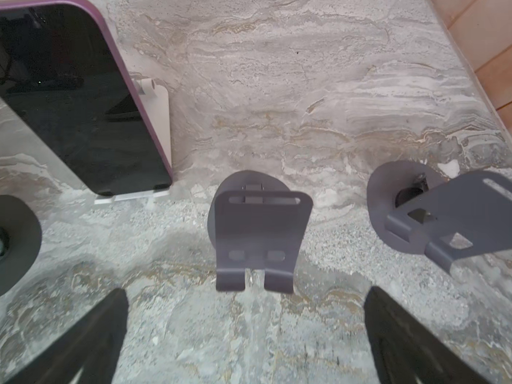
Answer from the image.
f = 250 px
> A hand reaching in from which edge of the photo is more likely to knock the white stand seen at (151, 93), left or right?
left
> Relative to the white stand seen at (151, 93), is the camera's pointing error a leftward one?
no
